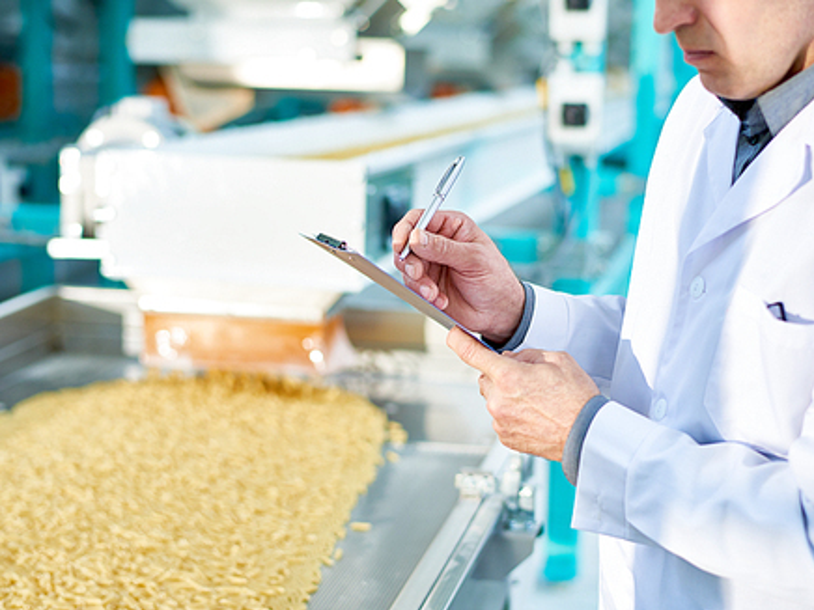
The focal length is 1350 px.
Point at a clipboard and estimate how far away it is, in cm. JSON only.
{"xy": [387, 282], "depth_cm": 142.6}
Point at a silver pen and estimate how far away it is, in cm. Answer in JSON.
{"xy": [437, 198], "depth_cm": 153.7}
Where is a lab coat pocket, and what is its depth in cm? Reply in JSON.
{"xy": [762, 374], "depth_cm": 134.0}
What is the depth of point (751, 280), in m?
1.37
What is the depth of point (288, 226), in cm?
216.7
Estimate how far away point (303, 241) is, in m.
2.18
